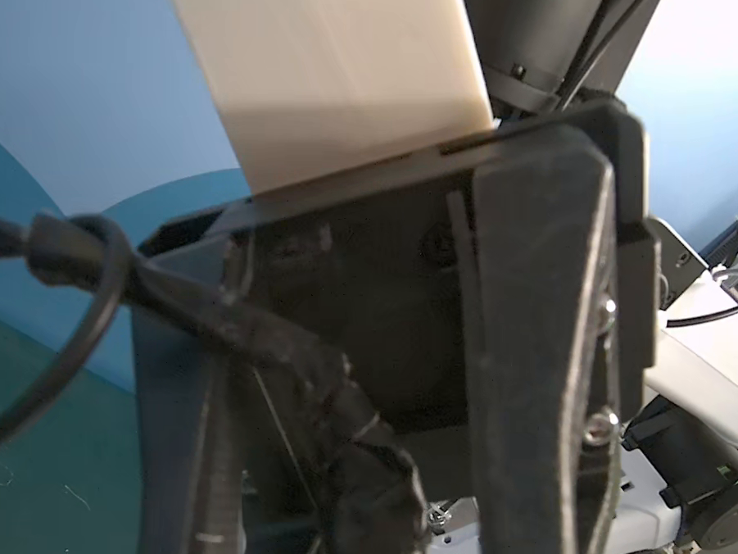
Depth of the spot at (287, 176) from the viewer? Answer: approx. 10.4 cm
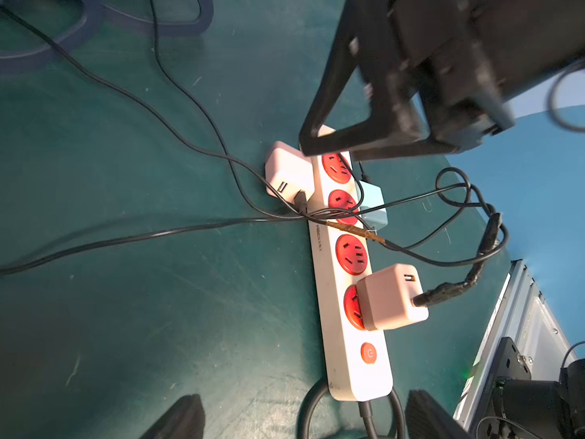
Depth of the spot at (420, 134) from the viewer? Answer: approx. 12.0 cm
